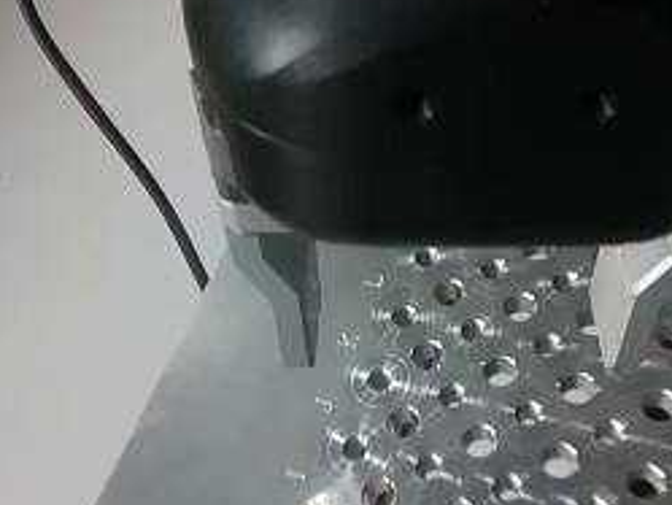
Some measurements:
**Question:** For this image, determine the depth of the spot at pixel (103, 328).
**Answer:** 1081 mm

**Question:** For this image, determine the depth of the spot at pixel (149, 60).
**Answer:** 1252 mm

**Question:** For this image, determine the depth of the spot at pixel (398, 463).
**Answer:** 203 mm

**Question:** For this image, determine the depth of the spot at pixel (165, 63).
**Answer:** 1241 mm

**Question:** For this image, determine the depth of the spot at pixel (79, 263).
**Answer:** 1151 mm

